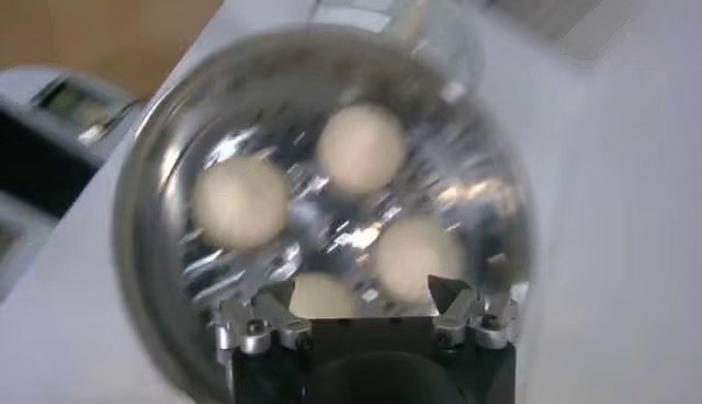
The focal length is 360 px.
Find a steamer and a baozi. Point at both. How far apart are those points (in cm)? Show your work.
Steamer: pixel (132, 221), depth ≈ 22.8 cm
Baozi: pixel (361, 148), depth ≈ 31.1 cm
Gap across the image ≈ 15.9 cm
Depth gap = 31.1 − 22.8 = 8.3 cm
Straight-line distance = √(gap across the image² + depth gap²) = √(15.9² + 8.3²) = 17.9 cm
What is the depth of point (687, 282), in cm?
59.8
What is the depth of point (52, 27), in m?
1.032
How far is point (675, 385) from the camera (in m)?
0.537
